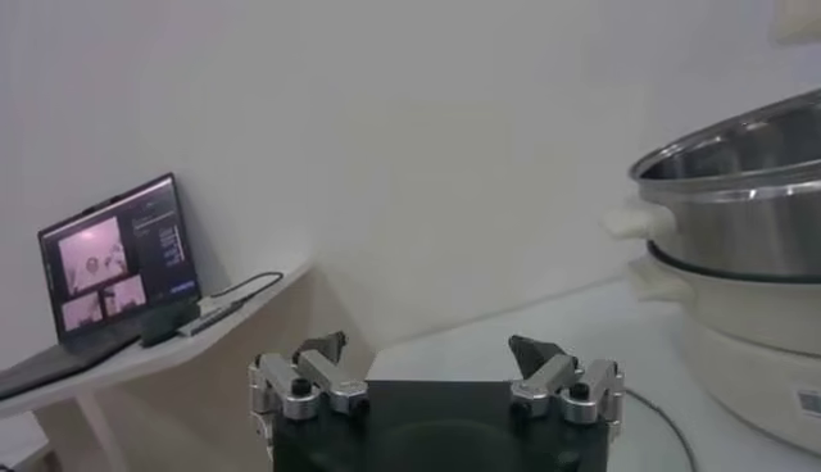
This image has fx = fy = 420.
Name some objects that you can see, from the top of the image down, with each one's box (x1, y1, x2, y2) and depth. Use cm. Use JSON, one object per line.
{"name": "white electric steamer pot", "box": [603, 91, 821, 454], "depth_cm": 27.9}
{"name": "black laptop", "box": [0, 174, 200, 399], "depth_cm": 81.9}

